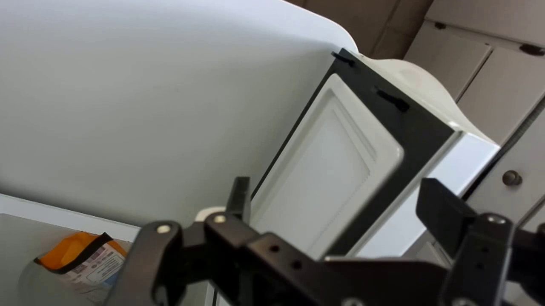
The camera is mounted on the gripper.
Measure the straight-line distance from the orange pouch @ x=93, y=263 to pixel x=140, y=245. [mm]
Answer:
They're about 492 mm apart.
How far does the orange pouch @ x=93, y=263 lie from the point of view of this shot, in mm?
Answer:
499 mm.
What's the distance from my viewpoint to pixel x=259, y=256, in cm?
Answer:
It's roughly 8.6 cm from the lens.
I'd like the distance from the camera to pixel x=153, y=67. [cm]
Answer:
About 44.4 cm from the camera.
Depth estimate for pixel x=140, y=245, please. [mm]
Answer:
Around 98 mm.
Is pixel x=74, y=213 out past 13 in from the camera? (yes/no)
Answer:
Yes.
